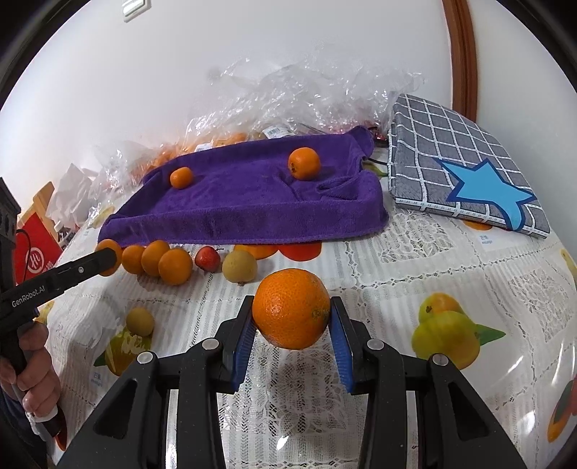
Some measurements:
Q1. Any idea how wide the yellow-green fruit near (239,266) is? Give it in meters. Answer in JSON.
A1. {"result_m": 0.028}

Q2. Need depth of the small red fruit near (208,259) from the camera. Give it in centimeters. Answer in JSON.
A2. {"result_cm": 17.9}

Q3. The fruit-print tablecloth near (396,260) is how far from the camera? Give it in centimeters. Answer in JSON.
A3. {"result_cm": 17.0}

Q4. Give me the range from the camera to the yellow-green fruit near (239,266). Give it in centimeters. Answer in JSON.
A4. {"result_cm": 16.7}

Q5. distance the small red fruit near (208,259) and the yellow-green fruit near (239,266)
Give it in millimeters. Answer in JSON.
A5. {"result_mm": 33}

